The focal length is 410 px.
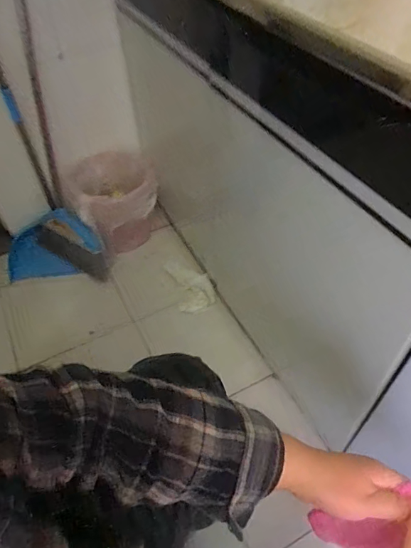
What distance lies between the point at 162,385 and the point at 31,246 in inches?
39.01

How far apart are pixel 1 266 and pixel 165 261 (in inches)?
19.74

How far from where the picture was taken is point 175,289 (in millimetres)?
1164

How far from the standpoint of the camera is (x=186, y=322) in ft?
3.626

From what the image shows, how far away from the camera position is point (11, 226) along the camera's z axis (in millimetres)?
1238

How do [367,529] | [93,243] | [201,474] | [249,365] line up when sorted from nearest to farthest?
[201,474] < [367,529] < [249,365] < [93,243]

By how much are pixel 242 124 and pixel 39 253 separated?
0.701 m

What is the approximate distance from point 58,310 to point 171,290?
1.189 feet

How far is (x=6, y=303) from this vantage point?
4.069 feet

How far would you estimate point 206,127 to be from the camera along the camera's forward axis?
1.093 m

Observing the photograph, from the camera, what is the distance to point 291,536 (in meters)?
0.769

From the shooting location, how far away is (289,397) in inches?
37.35

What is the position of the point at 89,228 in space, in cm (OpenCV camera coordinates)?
(-32.8, -13.0, 116.9)

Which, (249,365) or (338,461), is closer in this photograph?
(338,461)

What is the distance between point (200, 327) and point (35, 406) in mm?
784

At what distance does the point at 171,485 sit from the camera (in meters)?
0.368

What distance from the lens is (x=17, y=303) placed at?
124.4 centimetres

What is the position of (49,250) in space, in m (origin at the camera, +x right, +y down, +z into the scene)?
(-0.471, -0.072, 1.243)

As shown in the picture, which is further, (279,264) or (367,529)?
(279,264)

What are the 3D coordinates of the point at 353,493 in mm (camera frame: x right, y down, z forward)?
(135, 200, 376)

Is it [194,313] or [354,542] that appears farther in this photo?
[194,313]

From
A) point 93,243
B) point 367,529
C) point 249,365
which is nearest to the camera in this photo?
point 367,529

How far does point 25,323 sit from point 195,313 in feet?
1.765
